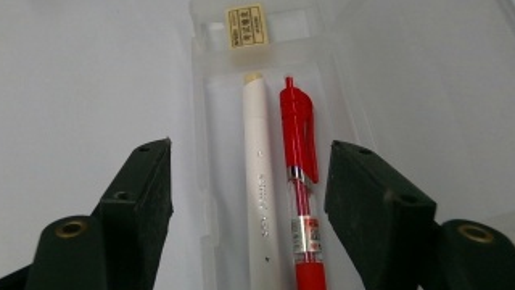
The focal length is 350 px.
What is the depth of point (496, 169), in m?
0.14
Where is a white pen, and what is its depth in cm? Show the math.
Pixel: (264, 236)
Edges: (246, 203), (274, 202)
Size in pixels = √((274 - 246)² + (203 - 202)²) = 28 px
Physical size ≈ 1.2 cm
Depth = focal length · physical size / size in pixels = 350 · 1.2 / 28 = 15.0 cm
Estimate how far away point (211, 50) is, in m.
0.21
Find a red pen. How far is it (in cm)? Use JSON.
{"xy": [295, 100], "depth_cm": 17.8}
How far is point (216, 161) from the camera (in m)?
0.18
